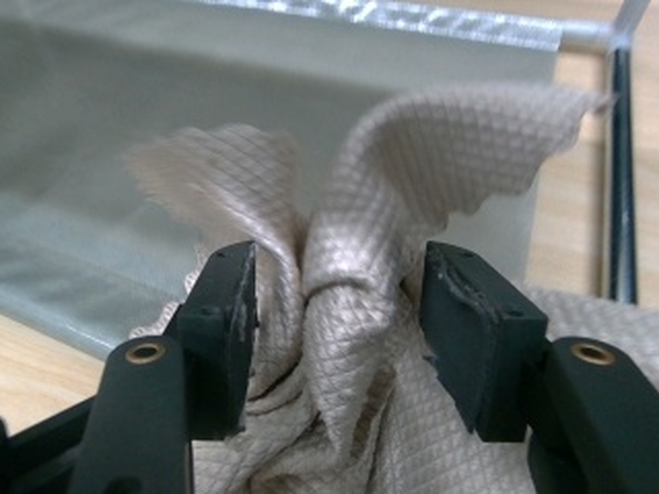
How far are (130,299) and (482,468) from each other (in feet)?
0.400

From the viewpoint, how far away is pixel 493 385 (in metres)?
0.074

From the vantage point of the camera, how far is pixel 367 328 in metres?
0.099

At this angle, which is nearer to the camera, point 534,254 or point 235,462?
point 235,462

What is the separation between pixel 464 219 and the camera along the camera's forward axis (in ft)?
0.588

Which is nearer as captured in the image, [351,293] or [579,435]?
[579,435]

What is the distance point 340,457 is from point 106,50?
28.6 cm

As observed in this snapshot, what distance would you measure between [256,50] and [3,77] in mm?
154

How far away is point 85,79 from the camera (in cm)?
25.2

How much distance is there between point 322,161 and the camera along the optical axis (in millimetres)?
202

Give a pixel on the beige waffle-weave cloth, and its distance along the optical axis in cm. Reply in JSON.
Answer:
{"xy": [357, 309], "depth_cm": 10.1}

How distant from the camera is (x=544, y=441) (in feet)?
0.222

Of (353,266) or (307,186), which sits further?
(307,186)

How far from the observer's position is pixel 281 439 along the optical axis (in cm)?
9.9

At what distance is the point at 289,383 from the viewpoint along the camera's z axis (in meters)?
0.108

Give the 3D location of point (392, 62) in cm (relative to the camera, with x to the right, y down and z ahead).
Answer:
(3.6, -10.6, 25.9)

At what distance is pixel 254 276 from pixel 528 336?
0.182ft

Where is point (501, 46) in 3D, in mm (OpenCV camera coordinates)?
(101, -119, 271)
